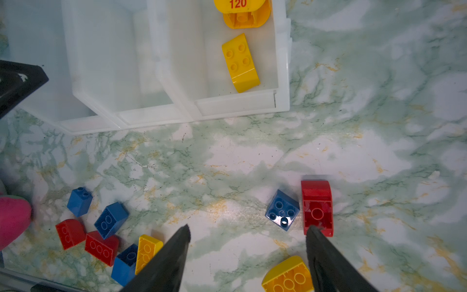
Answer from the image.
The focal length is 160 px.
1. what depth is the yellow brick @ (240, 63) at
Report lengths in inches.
Approx. 7.8 inches.
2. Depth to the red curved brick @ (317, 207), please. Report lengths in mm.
Approx. 188 millimetres.
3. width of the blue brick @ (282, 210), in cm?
Approx. 3.4 centimetres.
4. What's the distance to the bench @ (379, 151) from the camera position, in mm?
Approx. 188 millimetres.
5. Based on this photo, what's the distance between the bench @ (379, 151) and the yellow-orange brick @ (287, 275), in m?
Approx. 0.177 metres.
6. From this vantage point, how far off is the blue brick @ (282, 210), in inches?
Approx. 7.9 inches.
